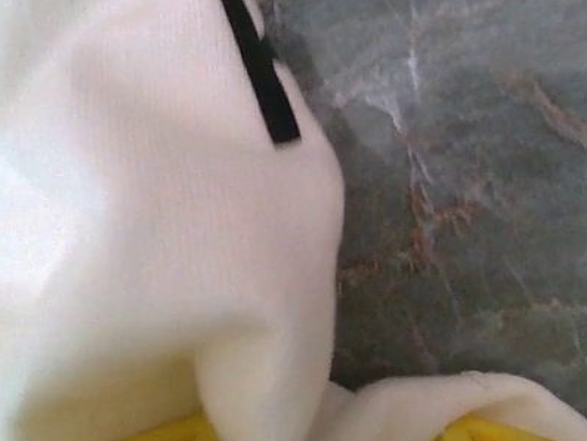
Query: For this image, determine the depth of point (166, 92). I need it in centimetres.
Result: 8.3 centimetres.
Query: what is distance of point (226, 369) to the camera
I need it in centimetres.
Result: 7.8 centimetres.
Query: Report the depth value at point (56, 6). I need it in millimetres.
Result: 87 millimetres.
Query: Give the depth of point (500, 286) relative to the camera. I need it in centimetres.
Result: 8.6 centimetres.
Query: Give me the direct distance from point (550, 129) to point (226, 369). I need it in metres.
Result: 0.057 metres.
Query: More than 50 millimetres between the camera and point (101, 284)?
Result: Yes.
